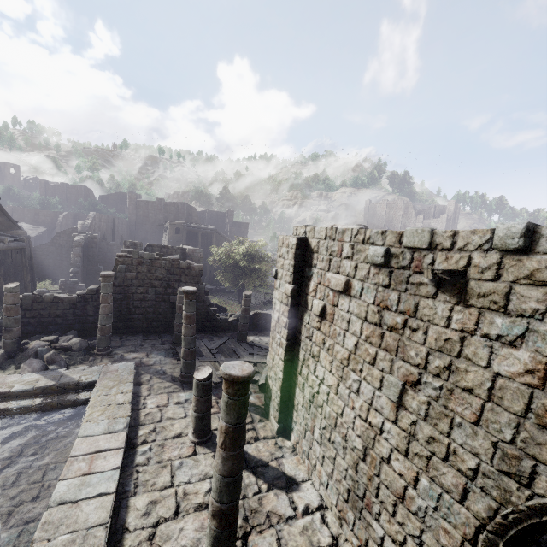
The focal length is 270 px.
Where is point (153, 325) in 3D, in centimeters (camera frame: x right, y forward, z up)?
(-724, 1650, -312)

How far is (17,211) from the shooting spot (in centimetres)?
4869

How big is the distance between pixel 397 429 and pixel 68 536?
654 centimetres

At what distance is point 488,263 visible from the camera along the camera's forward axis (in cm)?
392

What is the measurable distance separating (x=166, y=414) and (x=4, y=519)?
4080 mm

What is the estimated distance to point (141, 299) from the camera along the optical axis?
16.0 meters

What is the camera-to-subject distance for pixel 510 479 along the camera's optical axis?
352 cm

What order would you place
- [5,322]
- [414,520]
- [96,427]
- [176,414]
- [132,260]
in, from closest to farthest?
[414,520], [96,427], [176,414], [5,322], [132,260]

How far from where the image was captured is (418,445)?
4.72m

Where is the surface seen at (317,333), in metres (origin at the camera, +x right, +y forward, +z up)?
(1.22, 7.58, -1.67)

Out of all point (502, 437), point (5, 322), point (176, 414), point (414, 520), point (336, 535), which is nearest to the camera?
point (502, 437)

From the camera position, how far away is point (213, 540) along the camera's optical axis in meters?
5.04

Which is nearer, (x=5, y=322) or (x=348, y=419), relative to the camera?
(x=348, y=419)

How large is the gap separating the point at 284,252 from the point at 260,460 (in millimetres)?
6206

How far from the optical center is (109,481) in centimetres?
636

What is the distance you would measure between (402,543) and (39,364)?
1336 cm

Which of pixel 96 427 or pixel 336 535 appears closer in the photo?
pixel 336 535

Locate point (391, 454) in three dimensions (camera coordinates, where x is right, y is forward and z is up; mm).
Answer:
(2237, 5207, -3442)

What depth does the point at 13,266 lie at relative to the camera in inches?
966

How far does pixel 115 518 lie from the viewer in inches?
232

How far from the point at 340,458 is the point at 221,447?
3.21 metres

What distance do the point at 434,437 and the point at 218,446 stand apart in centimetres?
373

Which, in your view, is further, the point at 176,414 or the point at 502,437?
the point at 176,414
